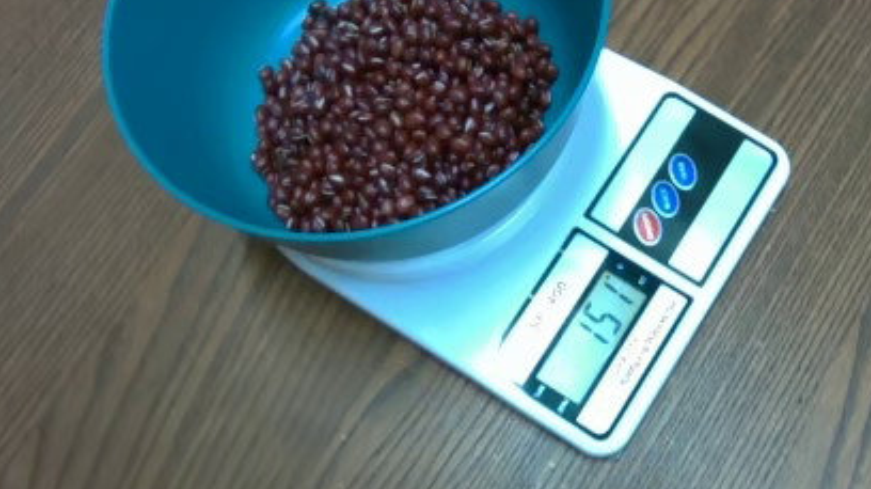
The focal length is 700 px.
Input: Is the display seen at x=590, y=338 too wide to fit between gripper fingers that open to 0.0088 meters?
Output: Yep
Input: If the teal bowl seen at x=206, y=5 were picked up and set down at the scale seen at x=556, y=306, which way would it have moved across the image: left or right?
Output: Right
Input: Which direction on screen, down or up, brings the teal bowl seen at x=206, y=5 to the scale seen at x=556, y=306?
Output: Down
Input: which way does the display need to move to get to the teal bowl seen at x=206, y=5? left or right?
Output: Left
